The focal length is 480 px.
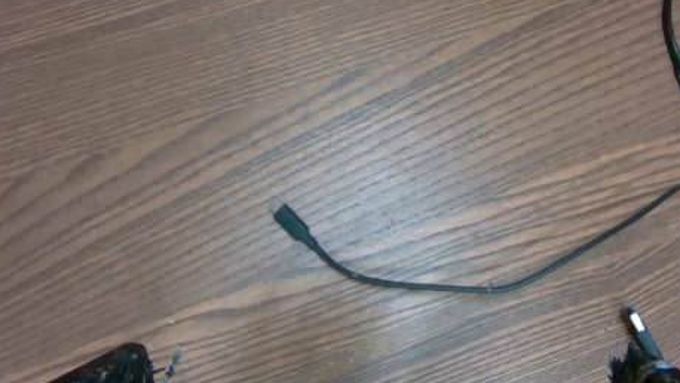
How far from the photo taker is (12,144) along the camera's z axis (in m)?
0.34

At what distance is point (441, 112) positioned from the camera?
0.34 metres

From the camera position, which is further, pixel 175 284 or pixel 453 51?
pixel 453 51

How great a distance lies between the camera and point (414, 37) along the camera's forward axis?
1.164ft

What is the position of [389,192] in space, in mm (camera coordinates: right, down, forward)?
(35, 1, 331)

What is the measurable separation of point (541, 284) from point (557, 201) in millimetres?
60

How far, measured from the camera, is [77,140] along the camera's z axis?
0.34 metres

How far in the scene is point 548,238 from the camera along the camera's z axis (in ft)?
1.05

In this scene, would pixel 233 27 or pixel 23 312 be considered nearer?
pixel 23 312

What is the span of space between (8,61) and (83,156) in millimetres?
88

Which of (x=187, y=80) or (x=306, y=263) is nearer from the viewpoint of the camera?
(x=306, y=263)

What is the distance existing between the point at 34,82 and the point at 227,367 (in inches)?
9.26

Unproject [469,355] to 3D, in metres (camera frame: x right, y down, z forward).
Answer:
(0.086, 0.108, 0.307)

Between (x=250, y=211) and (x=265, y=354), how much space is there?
0.305 feet

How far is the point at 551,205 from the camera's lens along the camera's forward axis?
12.83 inches

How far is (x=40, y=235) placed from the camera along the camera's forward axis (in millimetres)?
332

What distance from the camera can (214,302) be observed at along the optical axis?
12.58 inches

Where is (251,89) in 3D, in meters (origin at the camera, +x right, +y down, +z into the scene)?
(-0.061, -0.071, 0.349)

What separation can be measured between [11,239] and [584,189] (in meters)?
0.39

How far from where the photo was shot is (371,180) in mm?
333

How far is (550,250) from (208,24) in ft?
0.95
